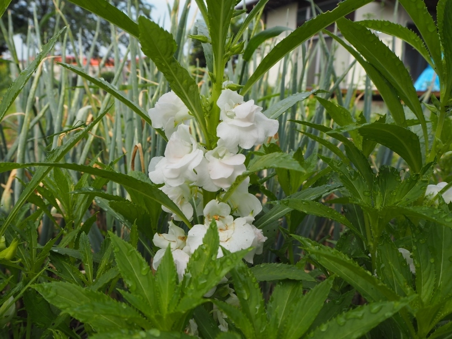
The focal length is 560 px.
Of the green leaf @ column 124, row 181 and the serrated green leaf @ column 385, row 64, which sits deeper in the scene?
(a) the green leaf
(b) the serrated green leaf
(b) the serrated green leaf
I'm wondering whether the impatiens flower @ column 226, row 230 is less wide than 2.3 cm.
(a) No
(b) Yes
(a) No
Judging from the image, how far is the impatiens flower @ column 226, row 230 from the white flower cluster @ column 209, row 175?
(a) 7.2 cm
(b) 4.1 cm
(b) 4.1 cm
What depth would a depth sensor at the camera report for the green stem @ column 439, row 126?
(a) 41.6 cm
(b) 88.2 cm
(a) 41.6 cm
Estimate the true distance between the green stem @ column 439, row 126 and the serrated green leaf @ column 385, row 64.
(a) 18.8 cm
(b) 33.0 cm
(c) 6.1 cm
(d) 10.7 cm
(c) 6.1 cm
